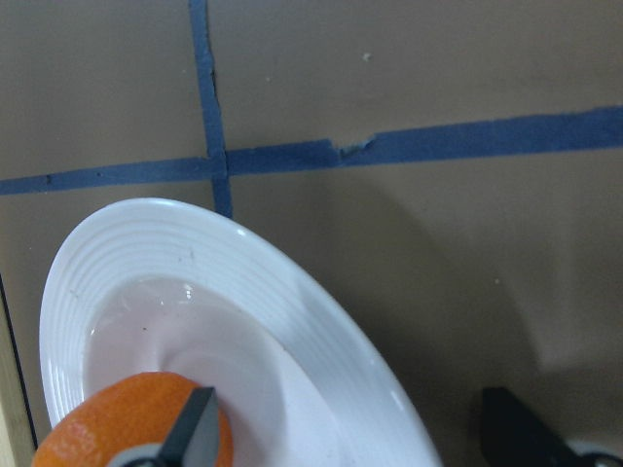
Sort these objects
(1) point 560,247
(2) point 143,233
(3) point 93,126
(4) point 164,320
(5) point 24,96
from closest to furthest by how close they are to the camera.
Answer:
(1) point 560,247 < (2) point 143,233 < (4) point 164,320 < (3) point 93,126 < (5) point 24,96

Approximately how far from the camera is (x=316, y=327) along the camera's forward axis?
129 mm

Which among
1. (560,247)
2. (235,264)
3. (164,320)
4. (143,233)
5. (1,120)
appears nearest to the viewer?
(560,247)

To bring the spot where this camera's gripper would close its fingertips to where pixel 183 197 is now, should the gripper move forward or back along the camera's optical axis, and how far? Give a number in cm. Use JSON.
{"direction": "forward", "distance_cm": 3.9}

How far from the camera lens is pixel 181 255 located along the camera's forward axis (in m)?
0.158

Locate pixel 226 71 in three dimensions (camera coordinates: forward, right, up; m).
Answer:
(0.171, -0.033, 0.061)

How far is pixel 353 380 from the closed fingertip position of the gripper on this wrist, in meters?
0.038

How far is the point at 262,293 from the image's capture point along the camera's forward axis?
0.457 ft

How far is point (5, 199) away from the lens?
0.299 m

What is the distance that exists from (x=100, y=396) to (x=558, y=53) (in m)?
0.197

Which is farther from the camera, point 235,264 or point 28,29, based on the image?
point 28,29

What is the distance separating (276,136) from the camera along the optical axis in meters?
0.164

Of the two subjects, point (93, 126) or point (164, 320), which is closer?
point (164, 320)

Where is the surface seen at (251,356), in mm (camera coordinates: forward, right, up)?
(180, -25, -49)

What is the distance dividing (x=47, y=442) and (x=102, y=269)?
6.8 centimetres

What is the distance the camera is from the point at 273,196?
17.0cm

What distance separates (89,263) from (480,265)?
6.14 inches

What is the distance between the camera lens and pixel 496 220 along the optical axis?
127 mm

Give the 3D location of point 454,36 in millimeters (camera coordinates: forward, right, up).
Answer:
(124, 38, 54)

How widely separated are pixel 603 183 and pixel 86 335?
21.4 centimetres

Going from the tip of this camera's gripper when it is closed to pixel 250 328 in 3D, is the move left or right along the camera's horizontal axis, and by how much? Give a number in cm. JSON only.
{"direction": "left", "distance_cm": 3.6}

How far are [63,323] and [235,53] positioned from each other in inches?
5.92

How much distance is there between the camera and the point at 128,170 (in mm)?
218

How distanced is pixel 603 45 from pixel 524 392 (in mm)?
95

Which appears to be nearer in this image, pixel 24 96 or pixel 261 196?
pixel 261 196

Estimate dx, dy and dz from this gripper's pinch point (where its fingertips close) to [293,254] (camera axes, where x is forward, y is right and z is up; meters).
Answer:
(0.010, -0.019, 0.050)

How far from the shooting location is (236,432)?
199 millimetres
